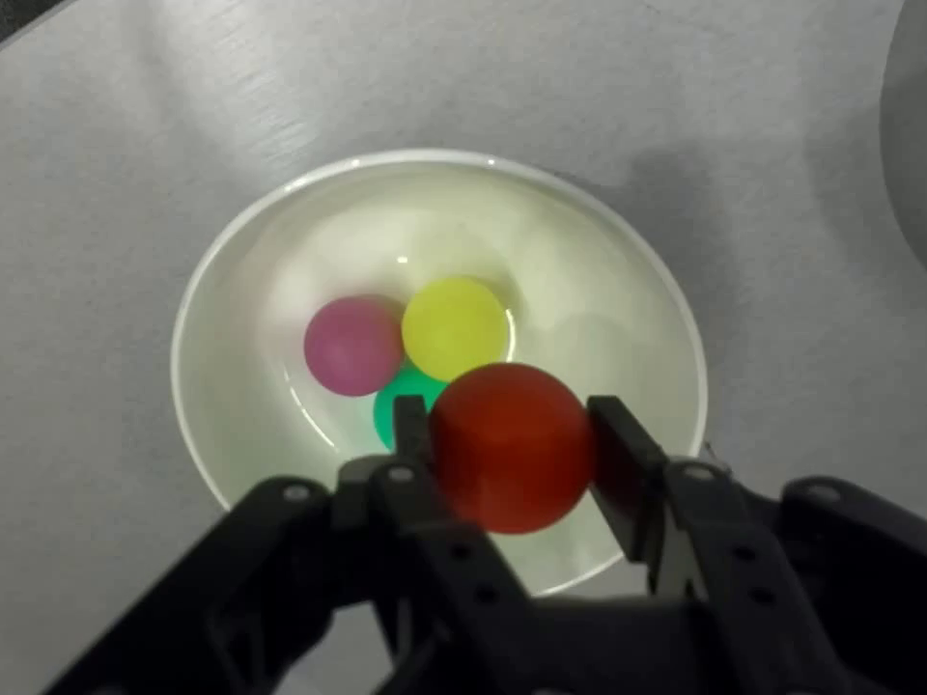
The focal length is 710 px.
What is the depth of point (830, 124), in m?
0.246
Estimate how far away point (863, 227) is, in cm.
25.9
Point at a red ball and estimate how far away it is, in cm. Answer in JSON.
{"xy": [513, 454], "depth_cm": 15.0}
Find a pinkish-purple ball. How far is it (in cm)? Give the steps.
Pixel: (354, 345)
Opposite edges: (350, 296), (355, 396)
Apparent size = sqrt((355 - 350)^2 + (396 - 296)^2) = 100 px
Real size ≈ 3.9 cm
Distance = focal length * real size / apparent size = 710 * 3.9 / 100 = 27.7 cm
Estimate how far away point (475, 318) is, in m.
0.261
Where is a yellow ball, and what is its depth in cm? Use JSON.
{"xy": [455, 328], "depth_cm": 26.2}
